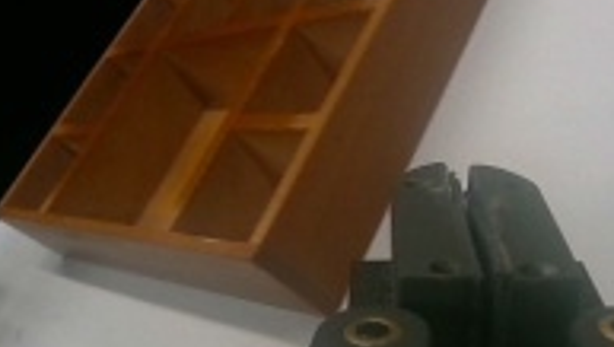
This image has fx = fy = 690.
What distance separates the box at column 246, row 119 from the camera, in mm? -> 313 millimetres
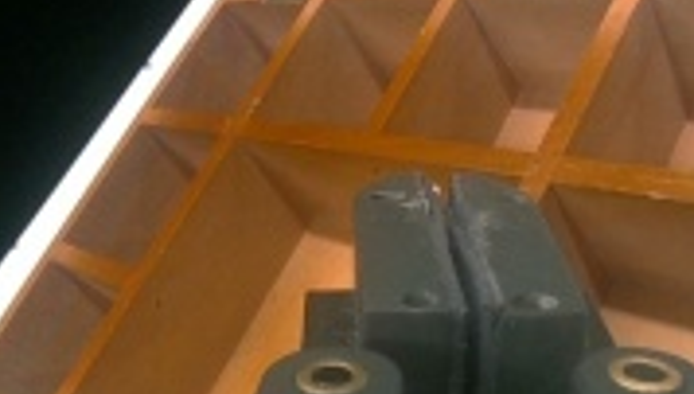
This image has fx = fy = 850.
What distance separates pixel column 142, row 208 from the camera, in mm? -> 333 millimetres
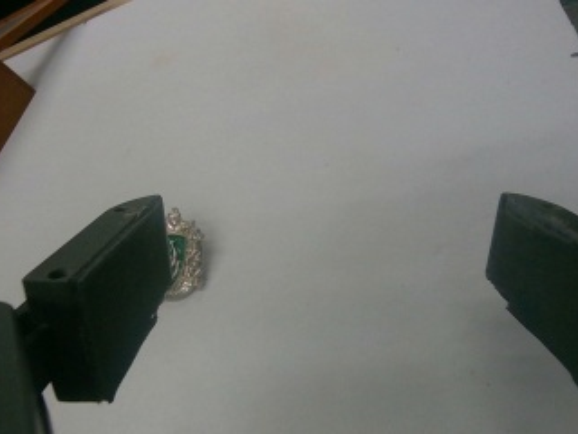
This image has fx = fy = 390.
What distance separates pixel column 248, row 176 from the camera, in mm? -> 199 millimetres
